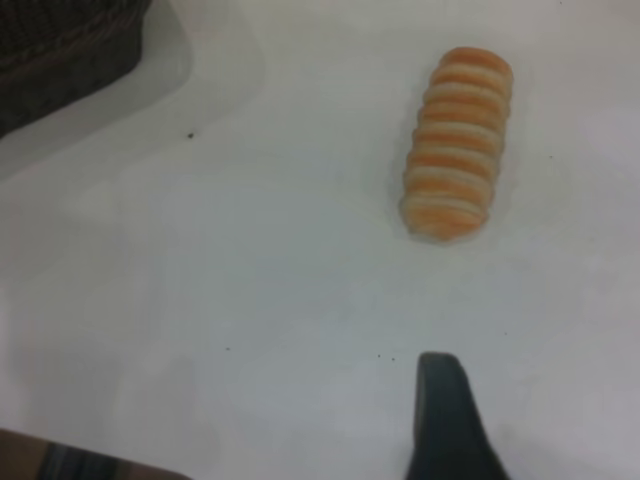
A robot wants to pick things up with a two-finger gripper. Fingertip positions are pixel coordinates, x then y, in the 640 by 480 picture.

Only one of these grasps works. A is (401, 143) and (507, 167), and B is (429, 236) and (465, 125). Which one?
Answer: A

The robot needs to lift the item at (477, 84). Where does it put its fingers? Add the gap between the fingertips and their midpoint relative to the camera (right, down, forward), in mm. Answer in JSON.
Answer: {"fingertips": [[396, 138], [515, 161]], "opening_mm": 85, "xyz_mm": [101, -69, 441]}

